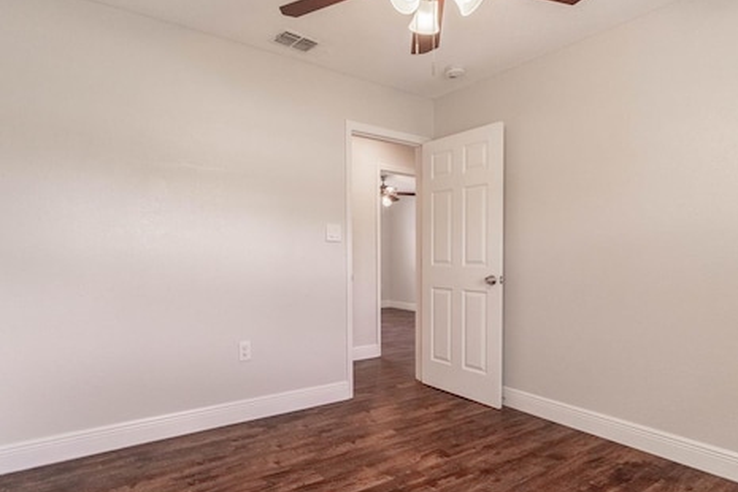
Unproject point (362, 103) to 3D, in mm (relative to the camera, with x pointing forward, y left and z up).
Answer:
(3362, 65, 1117)

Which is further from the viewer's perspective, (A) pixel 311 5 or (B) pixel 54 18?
(B) pixel 54 18

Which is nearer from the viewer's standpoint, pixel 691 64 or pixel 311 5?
pixel 311 5

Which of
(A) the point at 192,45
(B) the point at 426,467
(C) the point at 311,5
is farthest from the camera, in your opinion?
(A) the point at 192,45

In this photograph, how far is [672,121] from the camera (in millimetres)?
2439

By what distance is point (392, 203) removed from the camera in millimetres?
8881

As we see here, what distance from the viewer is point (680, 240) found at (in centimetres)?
239

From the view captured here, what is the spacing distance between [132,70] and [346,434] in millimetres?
2528

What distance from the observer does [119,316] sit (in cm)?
229

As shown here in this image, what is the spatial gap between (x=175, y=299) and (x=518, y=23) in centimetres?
264

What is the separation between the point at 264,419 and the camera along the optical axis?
108 inches

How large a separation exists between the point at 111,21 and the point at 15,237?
4.32 ft

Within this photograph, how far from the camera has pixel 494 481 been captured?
6.66 feet

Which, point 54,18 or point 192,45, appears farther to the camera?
point 192,45

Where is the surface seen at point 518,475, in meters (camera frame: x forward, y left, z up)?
(2.10, -0.75, -1.17)

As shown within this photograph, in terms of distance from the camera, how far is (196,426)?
2502 millimetres

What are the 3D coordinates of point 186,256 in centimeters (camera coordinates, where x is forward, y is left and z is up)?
(252, 115, -7)

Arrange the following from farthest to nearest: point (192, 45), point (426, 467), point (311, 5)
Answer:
point (192, 45), point (426, 467), point (311, 5)

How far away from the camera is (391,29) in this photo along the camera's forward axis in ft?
8.62

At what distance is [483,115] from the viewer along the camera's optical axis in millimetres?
3405

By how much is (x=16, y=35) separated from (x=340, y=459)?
279cm

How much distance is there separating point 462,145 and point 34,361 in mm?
3128

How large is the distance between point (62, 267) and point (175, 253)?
1.91 feet
